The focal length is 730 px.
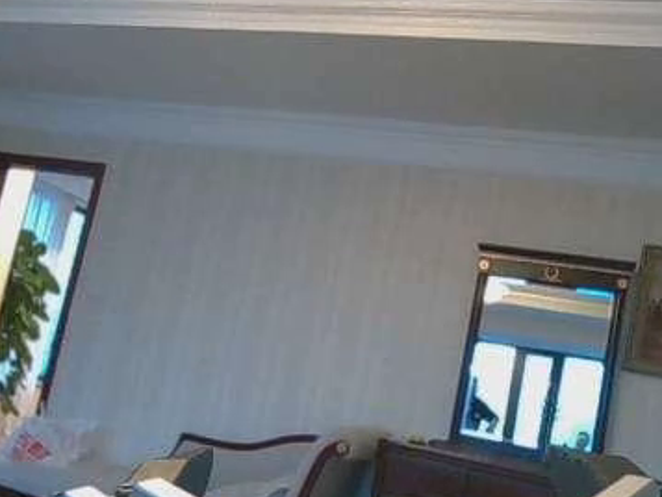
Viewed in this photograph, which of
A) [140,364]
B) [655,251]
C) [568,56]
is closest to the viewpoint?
[568,56]

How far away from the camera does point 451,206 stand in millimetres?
3757

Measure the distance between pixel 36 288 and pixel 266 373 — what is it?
2.13 m

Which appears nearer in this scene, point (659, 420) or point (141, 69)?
point (659, 420)

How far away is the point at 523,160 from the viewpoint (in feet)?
12.13

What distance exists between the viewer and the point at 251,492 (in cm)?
308.3

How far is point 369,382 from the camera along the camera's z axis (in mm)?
3664

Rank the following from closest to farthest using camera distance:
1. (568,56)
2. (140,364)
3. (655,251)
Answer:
(568,56) < (655,251) < (140,364)

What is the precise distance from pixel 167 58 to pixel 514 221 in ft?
6.26

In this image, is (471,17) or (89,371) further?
(89,371)

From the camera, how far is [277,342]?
152.15 inches

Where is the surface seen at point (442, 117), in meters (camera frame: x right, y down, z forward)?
(0.565, -0.659, 3.740)

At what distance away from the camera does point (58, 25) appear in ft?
11.73

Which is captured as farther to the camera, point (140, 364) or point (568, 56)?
point (140, 364)

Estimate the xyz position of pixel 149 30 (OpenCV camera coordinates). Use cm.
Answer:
(-83.7, -100.1, 344.2)

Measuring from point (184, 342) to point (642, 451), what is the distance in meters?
2.39

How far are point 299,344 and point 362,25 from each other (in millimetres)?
1644

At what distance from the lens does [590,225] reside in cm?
352.7

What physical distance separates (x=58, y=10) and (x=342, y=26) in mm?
1426

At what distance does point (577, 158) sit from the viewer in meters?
3.62

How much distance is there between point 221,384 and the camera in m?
3.90

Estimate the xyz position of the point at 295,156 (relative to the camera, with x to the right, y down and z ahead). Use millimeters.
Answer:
(-193, -503, 4087)

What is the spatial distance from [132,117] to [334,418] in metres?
2.20
